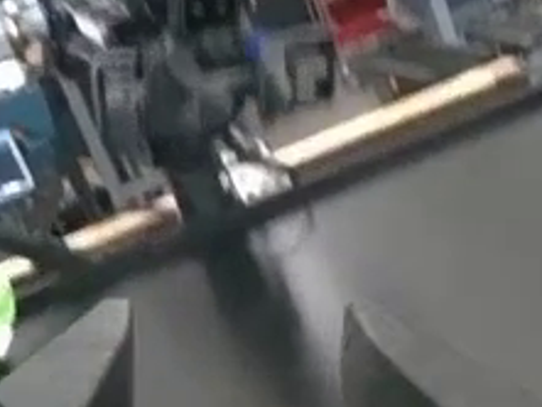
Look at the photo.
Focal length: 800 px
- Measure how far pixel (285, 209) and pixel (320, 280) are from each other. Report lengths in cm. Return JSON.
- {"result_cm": 17.6}
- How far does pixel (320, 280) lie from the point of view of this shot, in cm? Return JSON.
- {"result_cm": 63.0}
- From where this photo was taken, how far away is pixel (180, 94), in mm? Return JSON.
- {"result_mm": 580}
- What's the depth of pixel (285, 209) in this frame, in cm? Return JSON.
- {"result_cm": 79.6}
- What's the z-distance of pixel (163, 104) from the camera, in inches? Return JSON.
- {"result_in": 22.9}
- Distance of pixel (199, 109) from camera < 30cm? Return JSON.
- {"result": false}
